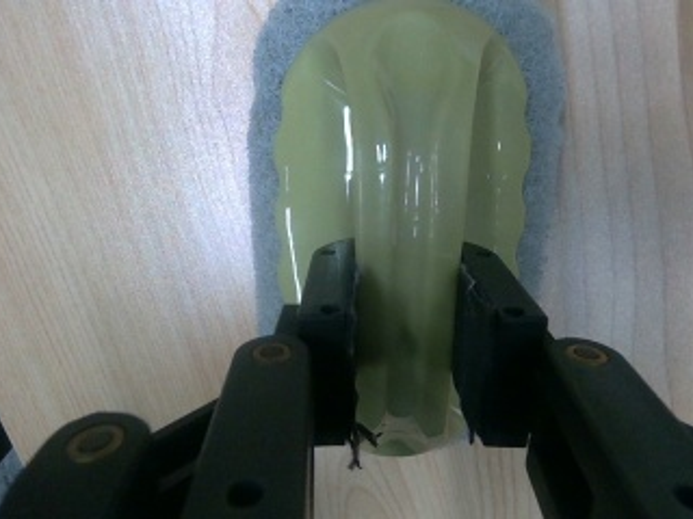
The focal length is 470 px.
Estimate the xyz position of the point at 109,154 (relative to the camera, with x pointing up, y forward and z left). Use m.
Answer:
(0.032, 0.145, 0.073)

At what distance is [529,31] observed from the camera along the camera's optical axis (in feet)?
0.418

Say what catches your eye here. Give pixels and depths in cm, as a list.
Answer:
- translucent yellow-green handle (406,130): 8.7 cm

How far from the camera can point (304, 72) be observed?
0.308 ft

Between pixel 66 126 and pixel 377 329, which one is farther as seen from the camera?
pixel 66 126

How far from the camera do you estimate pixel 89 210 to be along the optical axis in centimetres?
15.1

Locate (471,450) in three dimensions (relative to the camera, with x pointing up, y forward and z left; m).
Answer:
(-0.071, 0.172, -0.046)

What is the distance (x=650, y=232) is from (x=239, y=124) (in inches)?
5.09

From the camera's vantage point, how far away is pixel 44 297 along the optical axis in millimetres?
162

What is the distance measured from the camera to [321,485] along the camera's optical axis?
0.591ft

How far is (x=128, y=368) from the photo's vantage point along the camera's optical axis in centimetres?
16.9

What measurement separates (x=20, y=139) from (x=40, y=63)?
2.4cm

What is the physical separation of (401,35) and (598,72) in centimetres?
7.4

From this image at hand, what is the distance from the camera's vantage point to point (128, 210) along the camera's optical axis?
5.91 inches

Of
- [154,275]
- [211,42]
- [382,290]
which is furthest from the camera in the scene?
[154,275]

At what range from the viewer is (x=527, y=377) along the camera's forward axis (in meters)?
0.076

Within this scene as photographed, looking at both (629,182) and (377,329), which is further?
(629,182)
